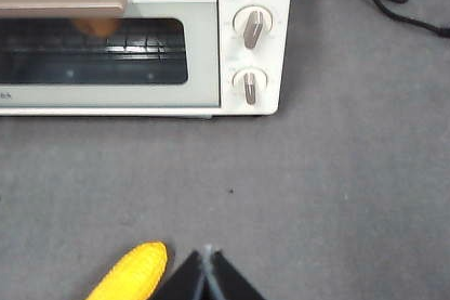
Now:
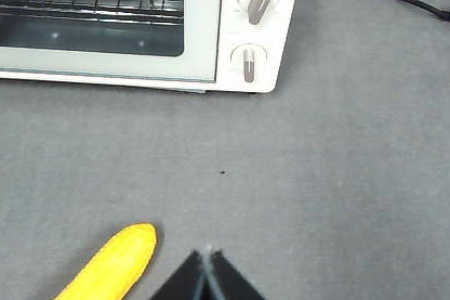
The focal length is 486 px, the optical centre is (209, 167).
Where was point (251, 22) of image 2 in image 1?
[247, 47]
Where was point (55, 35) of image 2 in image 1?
[71, 73]
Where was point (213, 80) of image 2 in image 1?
[218, 105]
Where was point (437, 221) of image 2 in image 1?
[446, 229]
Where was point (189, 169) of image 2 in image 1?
[199, 190]
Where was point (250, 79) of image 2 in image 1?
[252, 101]
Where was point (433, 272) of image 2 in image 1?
[444, 280]
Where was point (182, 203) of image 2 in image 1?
[192, 222]
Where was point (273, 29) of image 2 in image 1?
[269, 53]
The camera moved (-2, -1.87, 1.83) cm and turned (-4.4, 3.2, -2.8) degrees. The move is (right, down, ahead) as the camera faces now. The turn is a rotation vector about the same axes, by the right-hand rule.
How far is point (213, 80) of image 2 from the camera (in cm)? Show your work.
In image 1: (218, 105)
Lens distortion: small
With the camera's turn undone = (218, 105) rotated by (4.4, -3.2, 2.8) degrees = (195, 66)
Disparity in x = 195 - 213 = -18 px
Pixels from centre = 195 - 209 = -14 px
Depth = (focal length * move right - pixels from centre * move ahead) / disparity = (486 * (-2) - (-14) * 1.83) / (-18) = (-972 - (-25.62)) / (-18) = -946.38 / (-18) = 52.6 cm
